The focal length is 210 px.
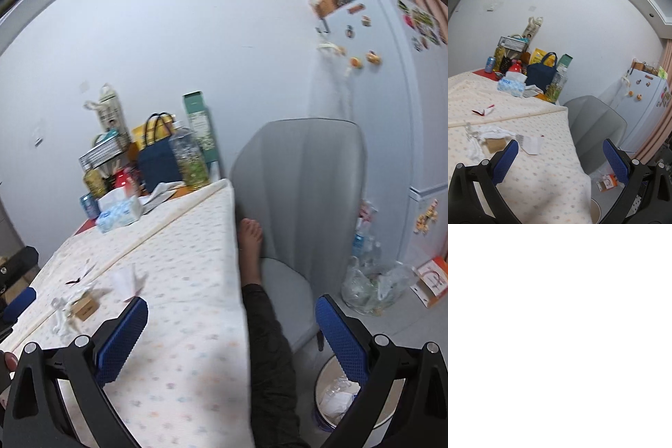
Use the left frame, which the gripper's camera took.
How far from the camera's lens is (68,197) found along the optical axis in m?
1.11

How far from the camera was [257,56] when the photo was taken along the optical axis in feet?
2.60

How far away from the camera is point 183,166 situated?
650 mm

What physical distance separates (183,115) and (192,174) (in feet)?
1.59

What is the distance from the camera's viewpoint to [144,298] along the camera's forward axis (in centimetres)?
30.3

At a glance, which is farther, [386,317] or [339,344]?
[386,317]

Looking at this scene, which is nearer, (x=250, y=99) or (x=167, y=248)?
(x=167, y=248)

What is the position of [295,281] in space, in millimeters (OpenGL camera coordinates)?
(223, -175, -615)

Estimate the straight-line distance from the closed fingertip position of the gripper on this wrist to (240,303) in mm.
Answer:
150

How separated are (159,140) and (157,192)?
191mm

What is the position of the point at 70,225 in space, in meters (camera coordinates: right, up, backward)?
(-1.076, 0.009, -1.201)

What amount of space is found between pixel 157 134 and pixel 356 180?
2.472 feet

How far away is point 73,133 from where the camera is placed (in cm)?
91.9

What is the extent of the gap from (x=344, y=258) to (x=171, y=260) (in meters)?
0.34

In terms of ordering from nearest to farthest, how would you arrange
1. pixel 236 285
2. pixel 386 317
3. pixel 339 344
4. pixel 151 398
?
pixel 339 344 < pixel 151 398 < pixel 236 285 < pixel 386 317

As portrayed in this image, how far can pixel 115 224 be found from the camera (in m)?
0.56

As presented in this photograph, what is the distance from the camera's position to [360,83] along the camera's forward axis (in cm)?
63.7

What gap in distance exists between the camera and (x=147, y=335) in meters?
0.24

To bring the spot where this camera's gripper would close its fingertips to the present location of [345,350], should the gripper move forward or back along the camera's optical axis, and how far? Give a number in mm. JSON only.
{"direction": "back", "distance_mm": 61}

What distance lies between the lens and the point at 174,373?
0.18 metres

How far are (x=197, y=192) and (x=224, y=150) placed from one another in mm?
556

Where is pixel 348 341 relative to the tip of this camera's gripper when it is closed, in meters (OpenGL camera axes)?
(0.046, -0.004, 0.061)

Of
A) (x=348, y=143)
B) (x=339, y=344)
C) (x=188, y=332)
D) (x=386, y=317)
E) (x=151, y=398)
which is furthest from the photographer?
(x=386, y=317)

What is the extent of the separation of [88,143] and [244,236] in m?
1.03

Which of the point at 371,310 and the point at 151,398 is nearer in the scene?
the point at 151,398

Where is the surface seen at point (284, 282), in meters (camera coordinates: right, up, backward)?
(0.187, -0.181, -0.624)

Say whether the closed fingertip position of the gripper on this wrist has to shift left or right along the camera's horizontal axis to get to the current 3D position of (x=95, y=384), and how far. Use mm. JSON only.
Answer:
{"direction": "left", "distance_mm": 45}
